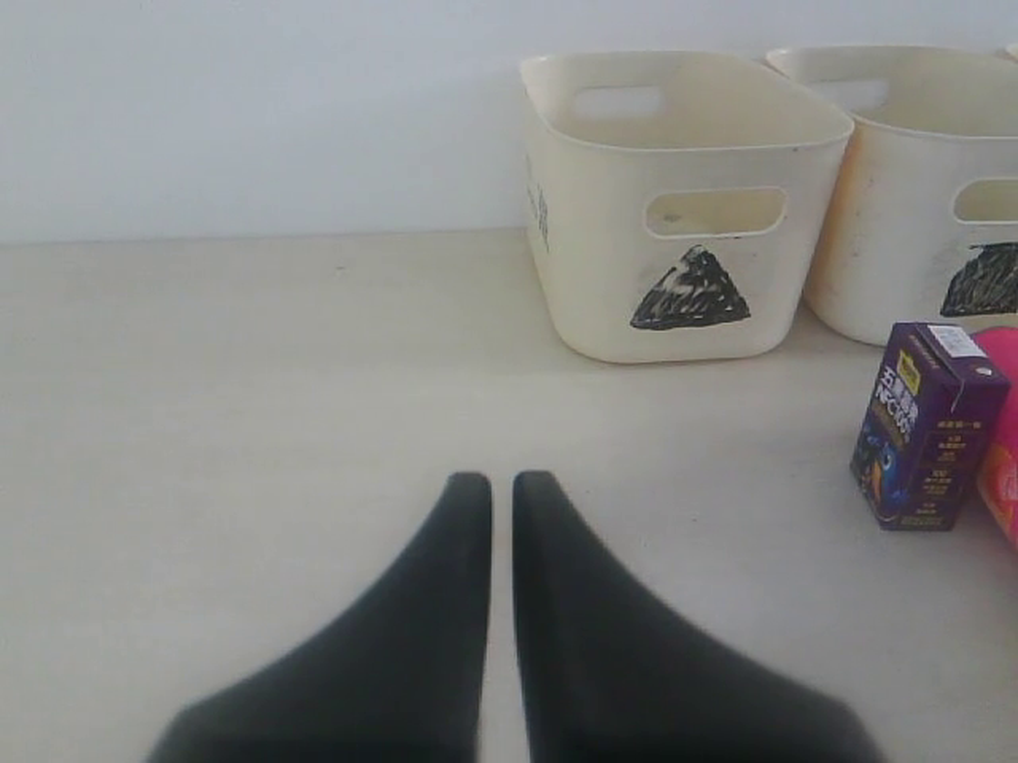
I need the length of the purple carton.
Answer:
I'd put the purple carton at 9.9 centimetres.
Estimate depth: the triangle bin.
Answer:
Estimated at 45.4 centimetres.
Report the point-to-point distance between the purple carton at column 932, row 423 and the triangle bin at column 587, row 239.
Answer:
It comes to 20.2 centimetres.
